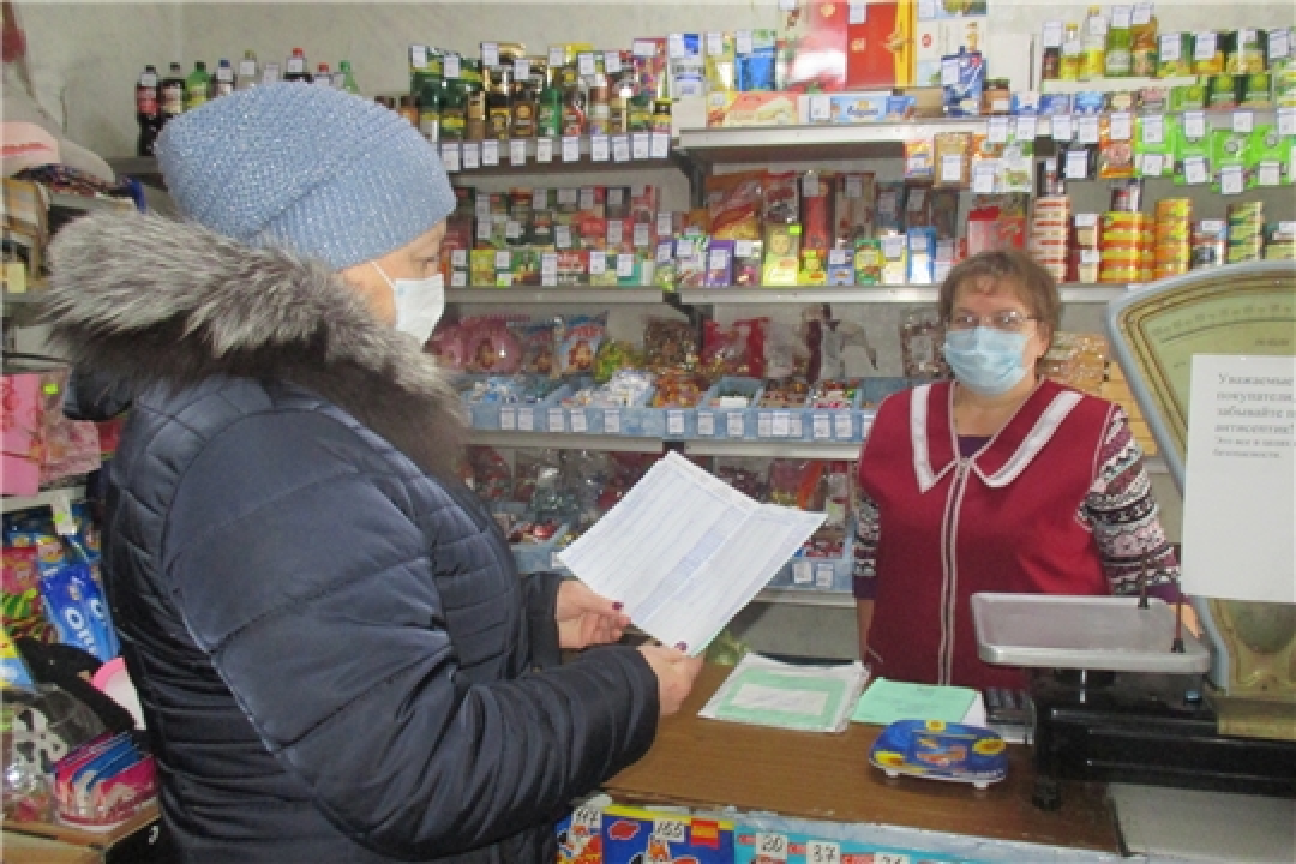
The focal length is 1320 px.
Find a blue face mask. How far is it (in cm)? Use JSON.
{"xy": [987, 358], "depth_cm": 204.1}
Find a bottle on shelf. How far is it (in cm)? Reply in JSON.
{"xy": [147, 111], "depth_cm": 321.4}
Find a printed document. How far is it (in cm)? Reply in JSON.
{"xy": [687, 550], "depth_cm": 140.0}
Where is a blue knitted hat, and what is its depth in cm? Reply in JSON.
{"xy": [306, 171], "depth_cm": 125.6}
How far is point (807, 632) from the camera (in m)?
3.572
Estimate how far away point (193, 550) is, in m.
1.090
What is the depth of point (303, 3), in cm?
361.6
